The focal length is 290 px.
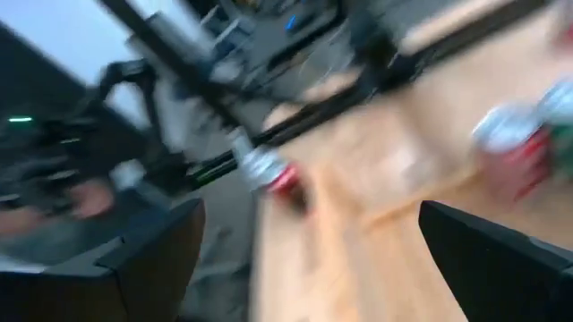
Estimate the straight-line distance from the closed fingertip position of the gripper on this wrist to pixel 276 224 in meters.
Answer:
0.499

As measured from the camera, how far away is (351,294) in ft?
1.373

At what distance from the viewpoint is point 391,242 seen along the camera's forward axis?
0.433 m

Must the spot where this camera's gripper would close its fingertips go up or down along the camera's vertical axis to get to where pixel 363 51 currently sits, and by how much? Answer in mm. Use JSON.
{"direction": "up", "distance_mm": 235}

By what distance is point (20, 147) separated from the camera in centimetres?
51.1

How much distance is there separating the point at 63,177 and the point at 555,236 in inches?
30.24

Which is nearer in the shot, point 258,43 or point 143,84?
point 143,84

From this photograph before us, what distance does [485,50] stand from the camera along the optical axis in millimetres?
559

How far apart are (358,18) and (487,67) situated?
257 mm

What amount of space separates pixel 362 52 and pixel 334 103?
0.147 metres

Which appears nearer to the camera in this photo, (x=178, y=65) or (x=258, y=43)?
(x=178, y=65)

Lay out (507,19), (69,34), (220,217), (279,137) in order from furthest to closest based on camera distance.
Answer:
(69,34), (220,217), (279,137), (507,19)

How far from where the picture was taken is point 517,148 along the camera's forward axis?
11.37 inches

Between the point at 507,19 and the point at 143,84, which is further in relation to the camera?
the point at 143,84

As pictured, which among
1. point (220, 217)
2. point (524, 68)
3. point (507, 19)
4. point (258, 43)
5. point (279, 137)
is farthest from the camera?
point (220, 217)

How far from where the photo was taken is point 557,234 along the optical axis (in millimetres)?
329

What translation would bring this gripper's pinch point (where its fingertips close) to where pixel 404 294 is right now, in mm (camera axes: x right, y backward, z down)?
(137, -271, 159)

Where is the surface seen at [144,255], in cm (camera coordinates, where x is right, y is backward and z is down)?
(-3.5, -6.8, 2.2)

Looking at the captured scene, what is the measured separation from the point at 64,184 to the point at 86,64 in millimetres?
2429

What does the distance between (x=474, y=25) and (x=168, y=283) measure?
0.743 metres

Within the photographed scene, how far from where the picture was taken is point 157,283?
0.074 meters

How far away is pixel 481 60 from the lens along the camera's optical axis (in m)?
0.551

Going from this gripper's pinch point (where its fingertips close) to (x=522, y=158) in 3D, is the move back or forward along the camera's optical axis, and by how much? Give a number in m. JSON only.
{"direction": "forward", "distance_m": 0.184}

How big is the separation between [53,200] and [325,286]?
0.513 m

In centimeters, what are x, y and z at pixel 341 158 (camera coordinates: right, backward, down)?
(10.3, -60.2, -0.3)

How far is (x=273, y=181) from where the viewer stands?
0.489 m

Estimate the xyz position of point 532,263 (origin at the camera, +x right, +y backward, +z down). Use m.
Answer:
(0.053, -0.063, 0.023)
